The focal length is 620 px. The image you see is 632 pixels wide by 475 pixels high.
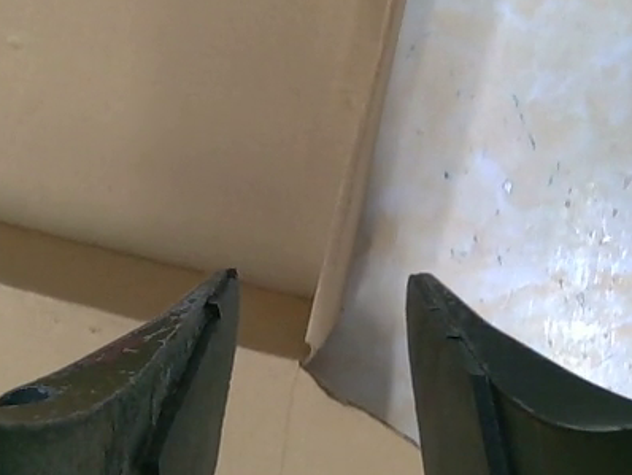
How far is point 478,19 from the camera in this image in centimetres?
25.6

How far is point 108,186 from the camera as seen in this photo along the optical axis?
0.295 m

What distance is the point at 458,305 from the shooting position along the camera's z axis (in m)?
0.119

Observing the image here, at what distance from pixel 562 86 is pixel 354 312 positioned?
0.431ft

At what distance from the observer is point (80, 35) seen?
0.289 m

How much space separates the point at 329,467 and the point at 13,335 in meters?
0.132

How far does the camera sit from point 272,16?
10.68 inches

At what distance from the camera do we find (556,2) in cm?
24.9

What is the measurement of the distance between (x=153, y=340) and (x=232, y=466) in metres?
0.161

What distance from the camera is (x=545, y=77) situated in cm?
25.4

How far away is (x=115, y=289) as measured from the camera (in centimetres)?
25.7

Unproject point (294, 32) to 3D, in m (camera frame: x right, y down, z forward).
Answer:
(-0.009, -0.090, 0.270)

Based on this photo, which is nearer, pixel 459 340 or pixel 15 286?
pixel 459 340

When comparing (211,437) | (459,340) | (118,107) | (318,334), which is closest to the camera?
(459,340)

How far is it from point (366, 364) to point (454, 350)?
7.52 inches

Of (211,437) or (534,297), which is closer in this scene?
(211,437)

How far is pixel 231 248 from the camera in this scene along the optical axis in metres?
0.287

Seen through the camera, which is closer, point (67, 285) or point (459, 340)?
point (459, 340)

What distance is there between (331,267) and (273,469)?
8.1cm

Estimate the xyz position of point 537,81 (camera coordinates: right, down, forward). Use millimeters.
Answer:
(93, -65, 255)

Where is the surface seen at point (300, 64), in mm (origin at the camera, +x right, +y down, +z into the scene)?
(-7, -76, 272)

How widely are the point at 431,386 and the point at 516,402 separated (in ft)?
0.147

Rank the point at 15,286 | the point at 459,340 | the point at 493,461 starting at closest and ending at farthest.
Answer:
the point at 493,461
the point at 459,340
the point at 15,286
